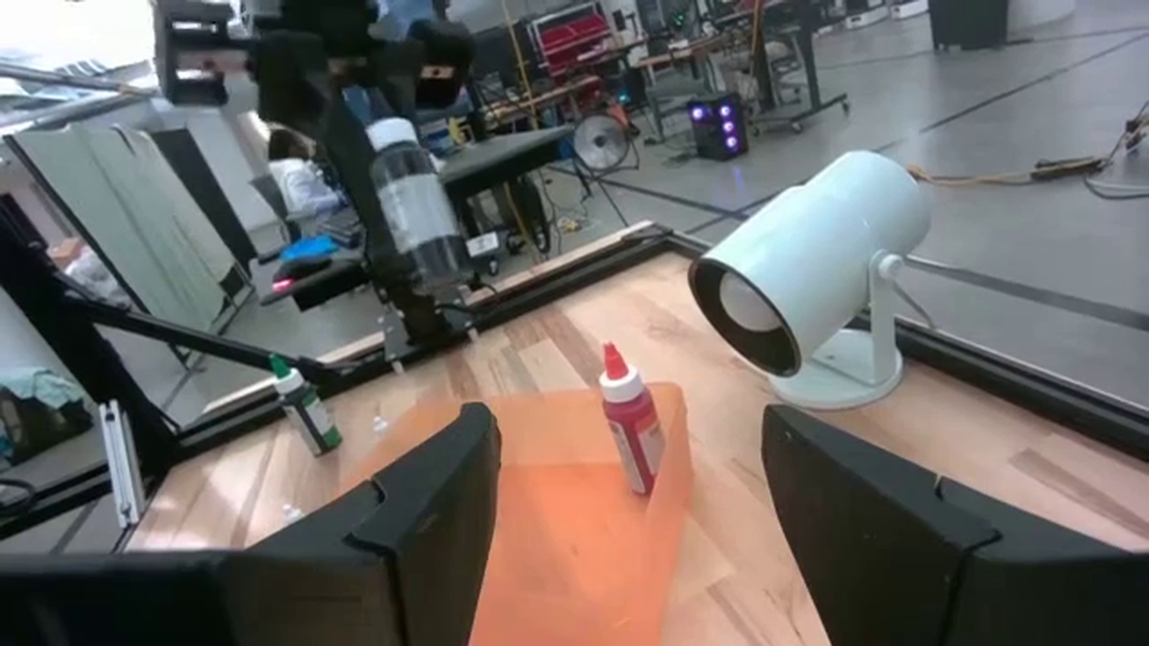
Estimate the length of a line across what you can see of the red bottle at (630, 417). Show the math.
Real size ≈ 3.3 cm
Opposite edges: (610, 425), (655, 409)
Size in pixels = √((655 - 610)² + (425 - 409)²) = 48 px
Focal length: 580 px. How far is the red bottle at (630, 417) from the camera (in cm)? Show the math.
Distance = focal length · real size / size in pixels = 580 · 3.3 / 48 = 39.9 cm
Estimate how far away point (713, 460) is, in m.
0.436
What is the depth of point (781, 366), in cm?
42.5
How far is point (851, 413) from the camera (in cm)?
43.3
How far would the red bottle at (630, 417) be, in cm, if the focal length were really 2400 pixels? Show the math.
Distance = focal length · real size / size in pixels = 2400 · 3.3 / 48 = 165.0 cm
